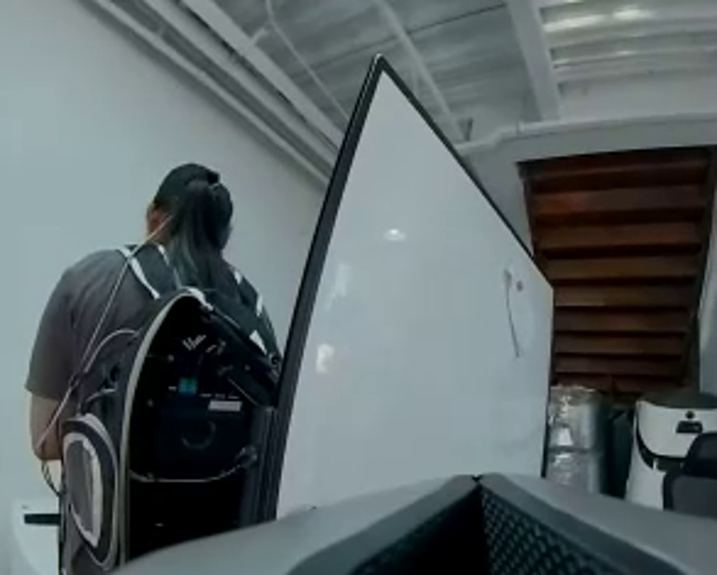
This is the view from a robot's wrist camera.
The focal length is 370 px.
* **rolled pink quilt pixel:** Not in frame.
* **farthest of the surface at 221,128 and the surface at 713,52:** surface at 221,128
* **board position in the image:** 404,336
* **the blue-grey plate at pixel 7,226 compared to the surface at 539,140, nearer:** No blue-grey plate visible.
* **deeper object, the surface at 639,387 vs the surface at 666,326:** surface at 639,387
